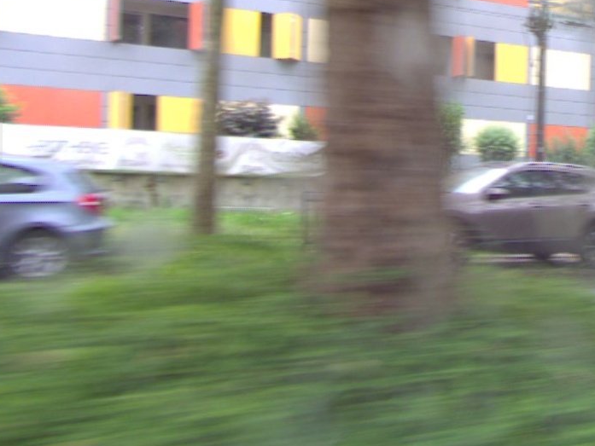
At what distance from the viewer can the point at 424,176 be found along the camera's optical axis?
3.89m

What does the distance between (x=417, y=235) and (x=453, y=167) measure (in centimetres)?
36

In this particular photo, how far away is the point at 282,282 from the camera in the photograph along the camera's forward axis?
3989mm

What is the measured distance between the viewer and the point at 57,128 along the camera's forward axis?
69.7 ft

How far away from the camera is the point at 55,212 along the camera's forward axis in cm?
1077

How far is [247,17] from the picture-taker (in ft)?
89.4

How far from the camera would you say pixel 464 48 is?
95.2 ft

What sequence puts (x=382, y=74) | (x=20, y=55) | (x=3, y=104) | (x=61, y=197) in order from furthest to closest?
(x=20, y=55) → (x=3, y=104) → (x=61, y=197) → (x=382, y=74)

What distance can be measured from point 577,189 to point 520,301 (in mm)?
8745

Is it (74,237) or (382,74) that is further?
(74,237)

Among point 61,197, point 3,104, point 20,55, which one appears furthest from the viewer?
point 20,55

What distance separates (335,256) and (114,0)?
23.4 metres

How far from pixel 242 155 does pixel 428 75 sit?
18.7 metres

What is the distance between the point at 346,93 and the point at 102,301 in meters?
1.46

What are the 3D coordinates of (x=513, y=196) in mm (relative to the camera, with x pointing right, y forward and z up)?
(3158, 12104, 363)

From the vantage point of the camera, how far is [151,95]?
28.4 meters

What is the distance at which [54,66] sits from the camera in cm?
2579

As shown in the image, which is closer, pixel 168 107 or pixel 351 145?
pixel 351 145

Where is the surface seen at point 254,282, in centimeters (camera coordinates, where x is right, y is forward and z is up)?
(-19, 426, -28)

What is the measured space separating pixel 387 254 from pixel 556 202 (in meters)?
9.23

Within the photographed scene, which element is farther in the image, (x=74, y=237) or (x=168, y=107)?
(x=168, y=107)

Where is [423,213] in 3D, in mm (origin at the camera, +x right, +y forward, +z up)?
(586, 3902, 39)

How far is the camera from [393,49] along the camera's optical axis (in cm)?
384
